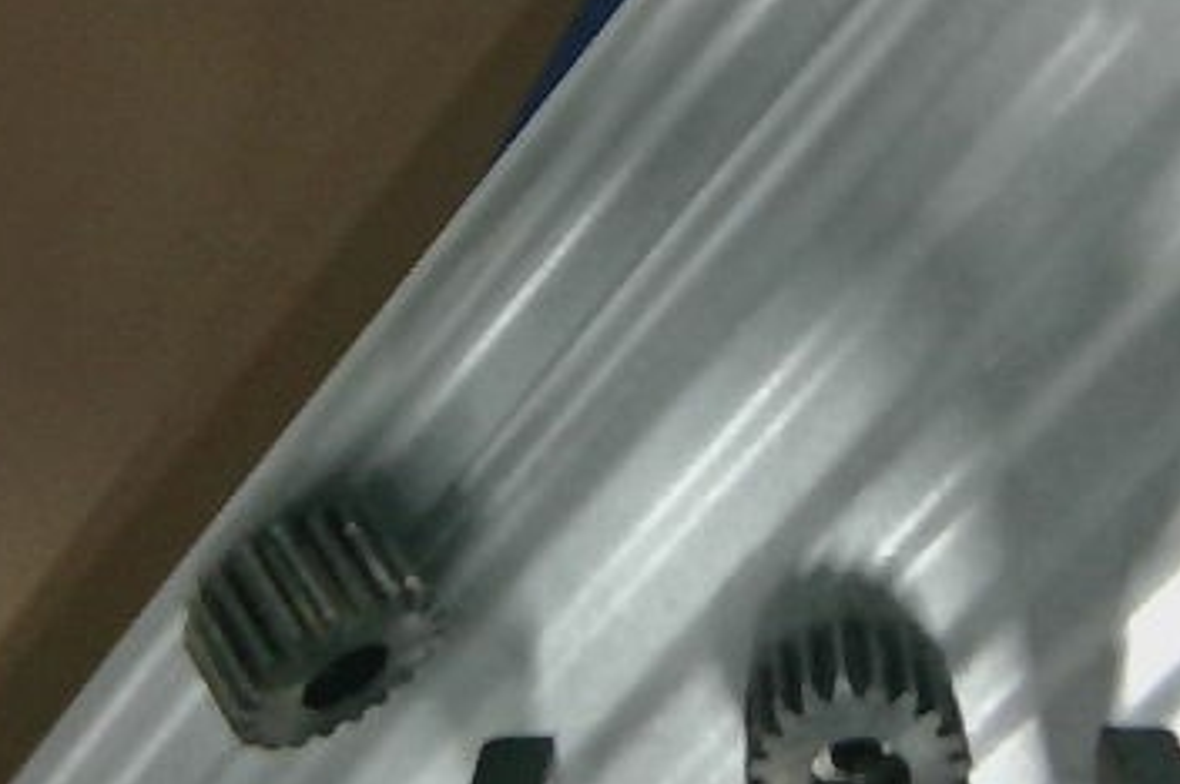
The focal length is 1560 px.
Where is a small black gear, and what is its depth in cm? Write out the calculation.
Position in the image: (313, 621)
Edge pixels: (213, 686), (403, 559)
Size in pixels = sqrt((403 - 213)^2 + (686 - 559)^2) = 229 px
True size: about 2.0 cm
Depth = focal length * true size / size in pixels = 1560 * 2.0 / 229 = 13.6 cm
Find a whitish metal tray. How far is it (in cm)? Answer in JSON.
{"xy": [1154, 202], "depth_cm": 14.3}
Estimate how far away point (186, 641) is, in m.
0.15
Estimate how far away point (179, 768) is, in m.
0.16
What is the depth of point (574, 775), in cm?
16.2
